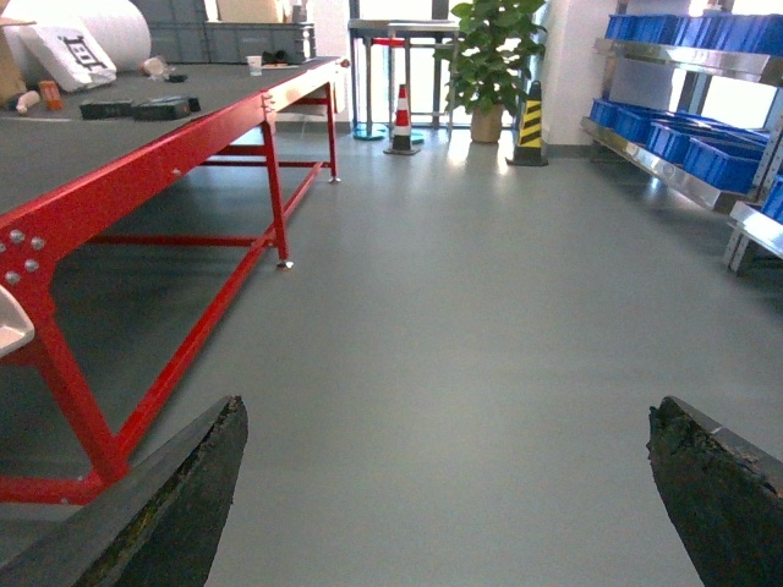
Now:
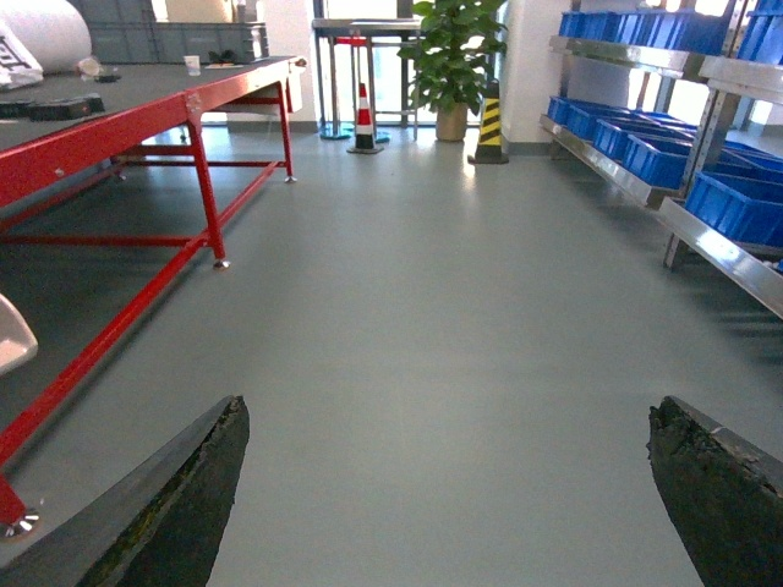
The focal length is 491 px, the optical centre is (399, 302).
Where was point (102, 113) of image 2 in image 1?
[200, 113]
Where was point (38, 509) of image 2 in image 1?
hidden
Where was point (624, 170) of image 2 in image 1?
[685, 173]
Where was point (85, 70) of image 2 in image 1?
[149, 69]
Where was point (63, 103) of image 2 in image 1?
[164, 103]
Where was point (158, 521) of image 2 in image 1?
on the gripper
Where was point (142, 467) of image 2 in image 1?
on the gripper
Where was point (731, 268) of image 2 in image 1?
out of view
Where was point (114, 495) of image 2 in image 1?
on the gripper
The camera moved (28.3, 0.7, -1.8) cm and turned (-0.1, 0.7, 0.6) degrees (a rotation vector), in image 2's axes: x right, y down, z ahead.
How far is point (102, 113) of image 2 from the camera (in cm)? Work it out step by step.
Same point in image 1: (200, 113)
Lens distortion: small
With the camera's turn undone = (200, 113) rotated by (0.1, -0.7, -0.6) degrees = (191, 113)
Disparity in x = 191 - 102 = 89 px
Pixels from centre = 191 - 399 = -208 px
Depth = (focal length · move right - pixels from centre · move ahead) / disparity = (491 · 28.3 - (-208) · (-1.8)) / 89 = (13895.3 - 374.4) / 89 = 13520.9 / 89 = 151.9 cm
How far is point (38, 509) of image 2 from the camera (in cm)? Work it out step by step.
Same point in image 1: hidden, so can't triangulate
Estimated depth ≈ 121.1 cm
